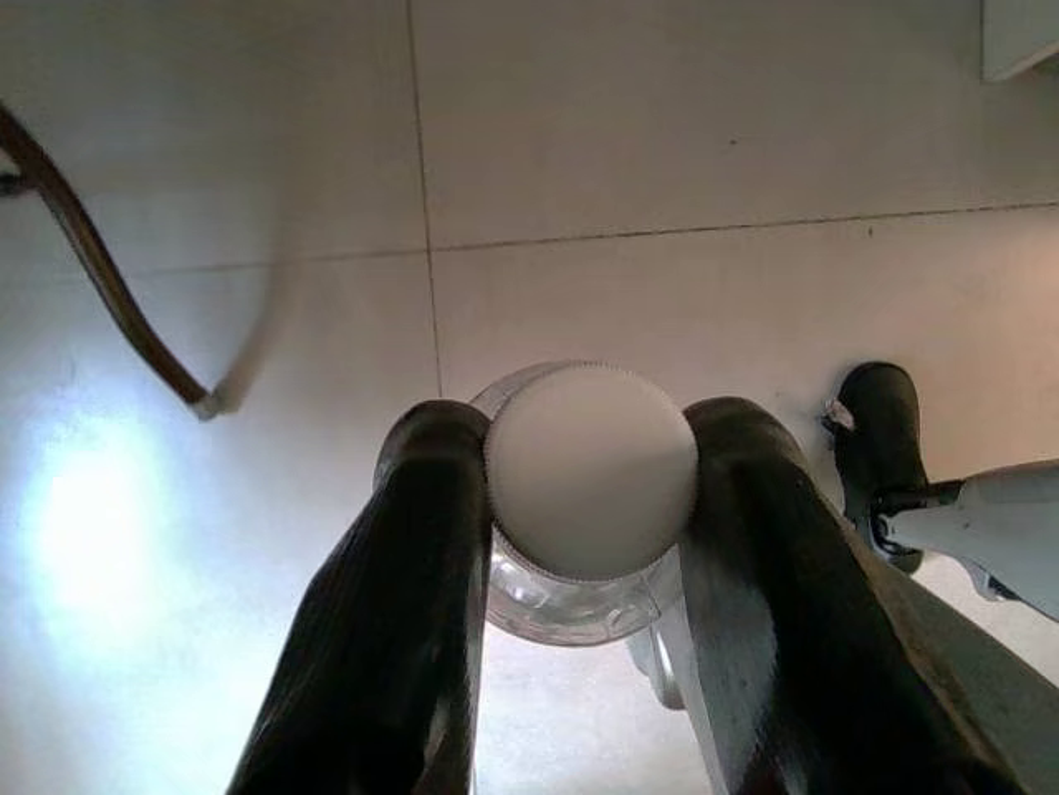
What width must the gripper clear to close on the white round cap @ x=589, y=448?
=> 2.6 cm
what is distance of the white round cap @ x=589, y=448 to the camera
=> 8.5 cm
